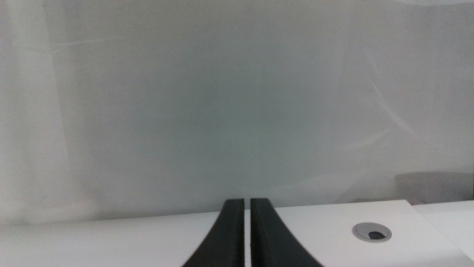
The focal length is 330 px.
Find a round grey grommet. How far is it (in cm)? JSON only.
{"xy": [371, 232], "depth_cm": 50.5}
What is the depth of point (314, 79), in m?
0.57
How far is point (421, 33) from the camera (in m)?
0.57
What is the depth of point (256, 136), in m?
0.59
